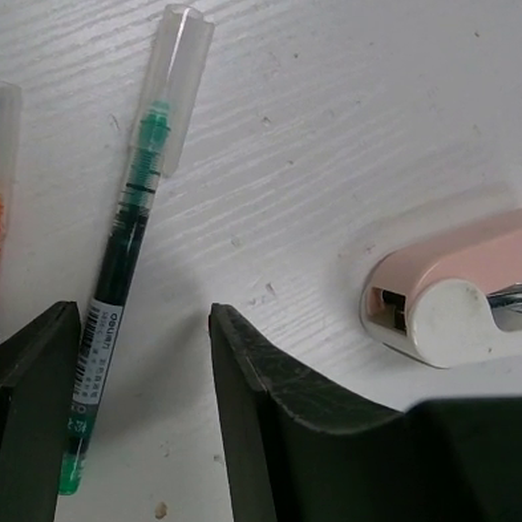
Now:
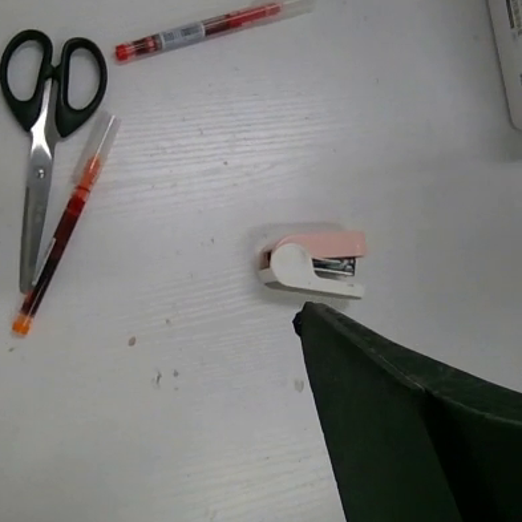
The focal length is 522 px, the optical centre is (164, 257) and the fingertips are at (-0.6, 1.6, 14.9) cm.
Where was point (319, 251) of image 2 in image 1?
[498, 278]
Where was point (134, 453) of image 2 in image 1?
out of view
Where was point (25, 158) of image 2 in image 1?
out of view
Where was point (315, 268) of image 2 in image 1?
[494, 313]
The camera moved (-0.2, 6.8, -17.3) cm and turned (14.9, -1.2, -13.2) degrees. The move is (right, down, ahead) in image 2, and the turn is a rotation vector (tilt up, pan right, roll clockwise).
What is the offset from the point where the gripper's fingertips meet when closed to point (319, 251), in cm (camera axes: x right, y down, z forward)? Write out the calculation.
Same point in image 1: (498, 278)
Lens distortion: small
Corrected for the turn = (498, 278) rotated by (-14.9, 1.2, 13.2) degrees = (506, 504)
Parallax in y = 504 − 251 = 253 px
Pixels from centre = 504 − 257 = 247 px
Depth = (focal length × move down − pixels from centre × move ahead) ÷ parallax = (522 × 6.8 − 247 × (-17.3)) ÷ 253 = (3549.6 − (-4273.1)) ÷ 253 = 7822.7 ÷ 253 = 30.9 cm
Right of the camera = (x − centre x) × depth ÷ focal length = (319 − 164) × 30.9 ÷ 522 = 9.2 cm
Down from the camera = (y − centre y) × depth ÷ focal length = (251 − 257) × 30.9 ÷ 522 = -0.4 cm
Offset = (right, down, depth) − fingertips = (9.2, -0.4, 30.9) − (-0.6, 1.6, 14.9) = (9.8, -2.0, 16.0) cm
Between the fingers? no
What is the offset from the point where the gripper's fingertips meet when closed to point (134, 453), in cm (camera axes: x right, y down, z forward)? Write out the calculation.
Same point in image 1: out of view, so can't triangulate
Depth by eye ≈ 30.5 cm
Right of the camera = (x − centre x) × depth ÷ focal length = (134 − 164) × 30.5 ÷ 522 = -1.8 cm
Down from the camera = (y − centre y) × depth ÷ focal length = (453 − 257) × 30.5 ÷ 522 = 11.5 cm
Offset = (right, down, depth) − fingertips = (-1.8, 11.5, 30.5) − (-0.6, 1.6, 14.9) = (-1.2, 9.9, 15.6) cm
Between the fingers? no
